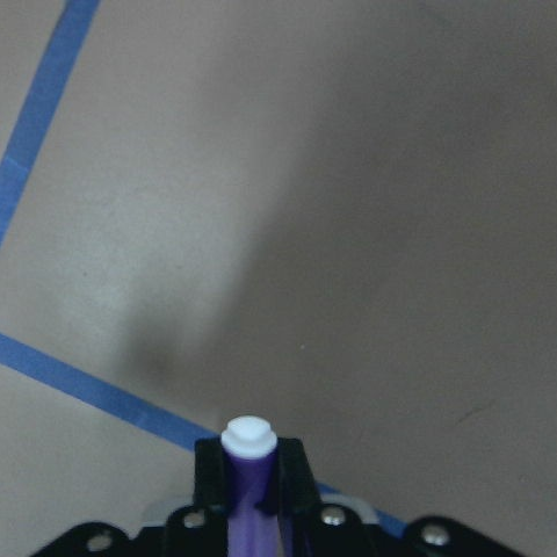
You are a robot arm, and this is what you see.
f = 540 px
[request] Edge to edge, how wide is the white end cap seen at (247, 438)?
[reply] 15 mm.
